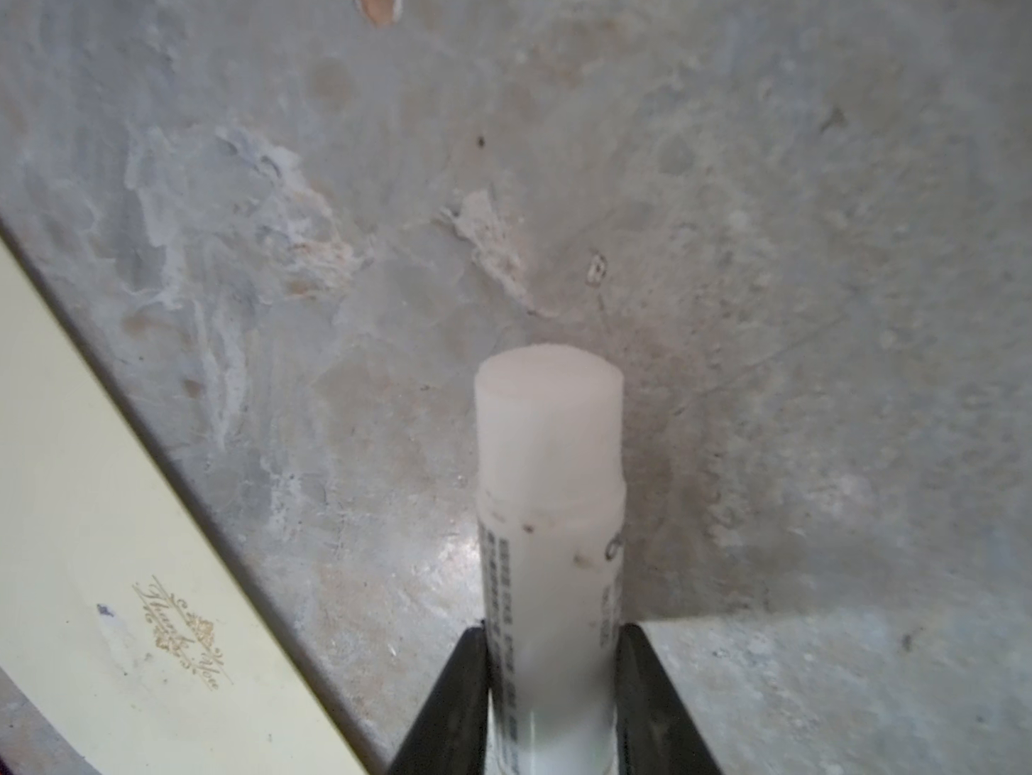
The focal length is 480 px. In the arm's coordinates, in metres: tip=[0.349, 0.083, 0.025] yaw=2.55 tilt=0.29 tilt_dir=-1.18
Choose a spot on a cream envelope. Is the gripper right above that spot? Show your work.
Cream envelope: pixel (32, 515)
Going straight down, the gripper lands at: (537, 653)
Offset right in the image ≈ -0.151 m
Offset up in the image ≈ 0.003 m
Image right, in the arm's axes = (cos(yaw), sin(yaw)) = (cos(2.55), sin(2.55)) = (-0.830, 0.558)
Image up, in the arm's axes = (-sin(yaw), cos(yaw)) = (-0.558, -0.830)
Move = offset right × image right + offset up × image up = -0.151 × (-0.830, 0.558) + 0.003 × (-0.558, -0.830) = (0.124, -0.087) m
New position = tip + move = (0.349, 0.083) + (0.124, -0.087) = (0.473, -0.004) m
Length of the move = √(0.124² + (-0.087)²) = 0.151 m
Lined up (within 0.02 m)? 0.151 ≥ 0.02, so no
